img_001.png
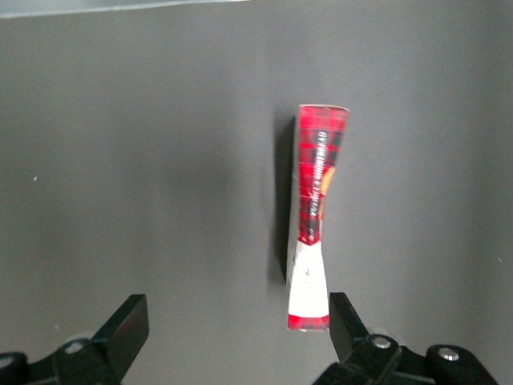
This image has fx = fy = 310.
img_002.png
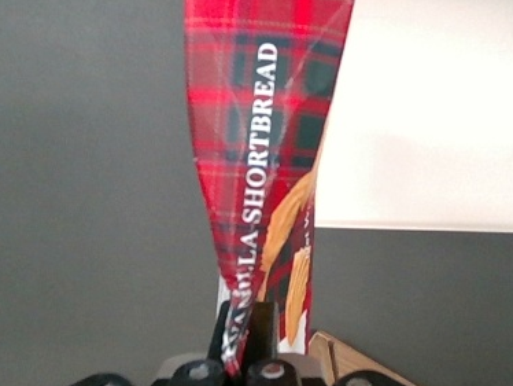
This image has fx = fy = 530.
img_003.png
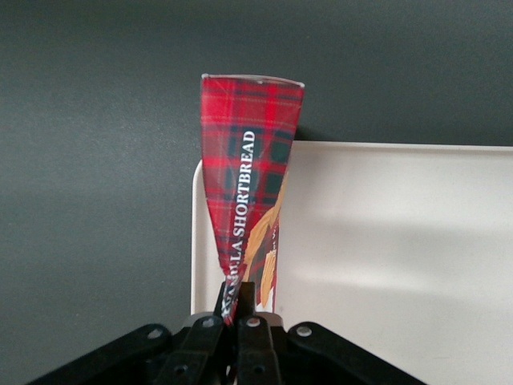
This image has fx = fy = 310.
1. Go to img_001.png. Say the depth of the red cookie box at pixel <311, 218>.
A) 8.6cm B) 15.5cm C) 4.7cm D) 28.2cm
D
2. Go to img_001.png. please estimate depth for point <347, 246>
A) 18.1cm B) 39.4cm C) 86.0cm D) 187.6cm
B
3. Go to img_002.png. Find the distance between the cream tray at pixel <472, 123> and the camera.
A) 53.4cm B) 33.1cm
A
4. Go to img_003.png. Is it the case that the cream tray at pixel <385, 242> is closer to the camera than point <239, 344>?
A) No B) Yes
A
